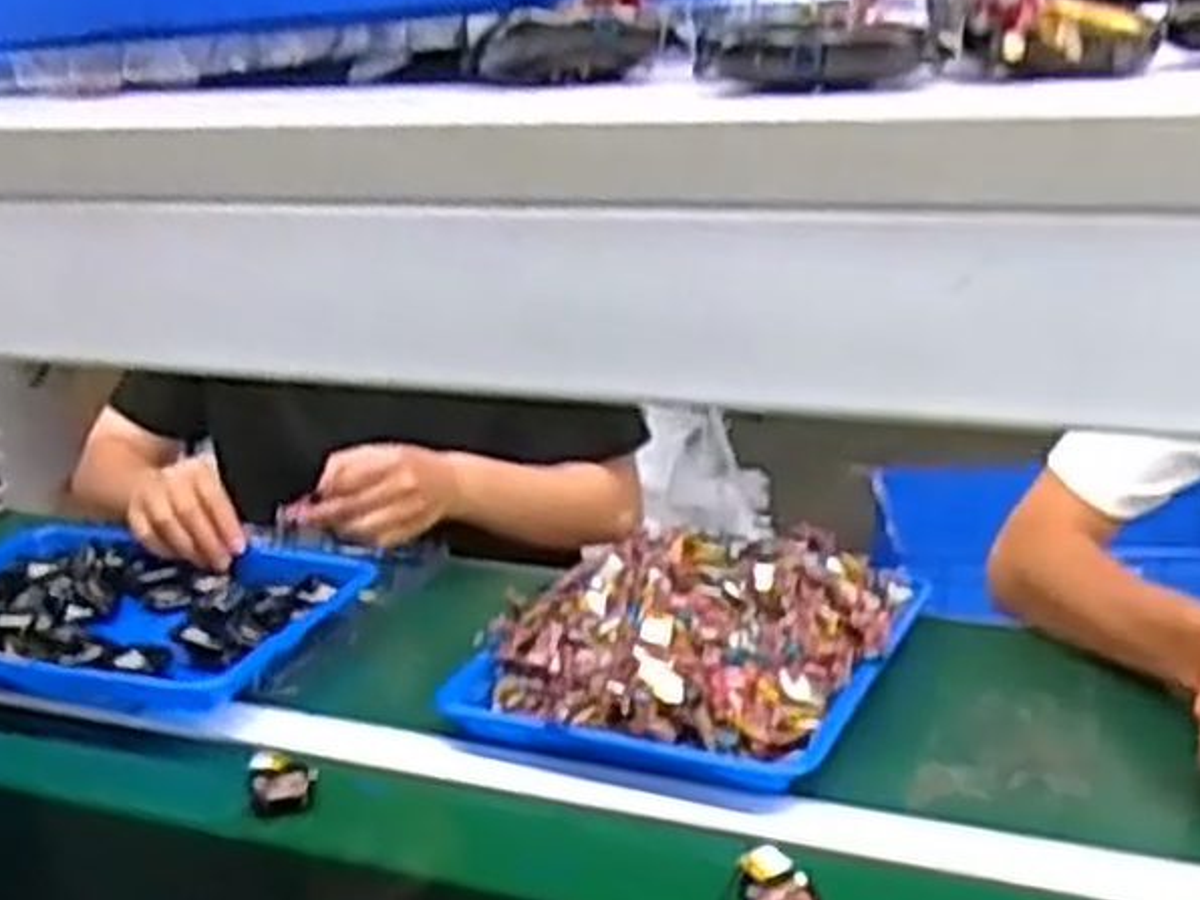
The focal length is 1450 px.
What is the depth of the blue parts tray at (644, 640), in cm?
98.0
